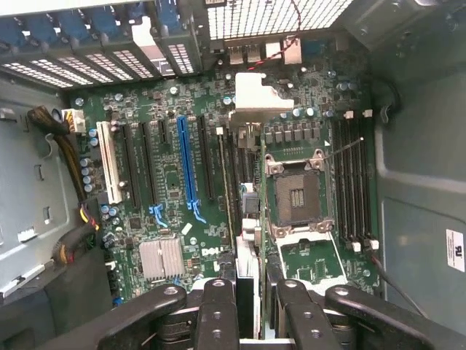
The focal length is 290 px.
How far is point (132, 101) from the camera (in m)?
0.30
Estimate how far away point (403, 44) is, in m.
0.24
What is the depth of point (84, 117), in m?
0.30
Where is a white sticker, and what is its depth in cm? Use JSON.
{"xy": [455, 243], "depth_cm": 22.1}
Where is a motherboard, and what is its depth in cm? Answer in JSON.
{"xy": [183, 181], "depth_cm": 31.3}
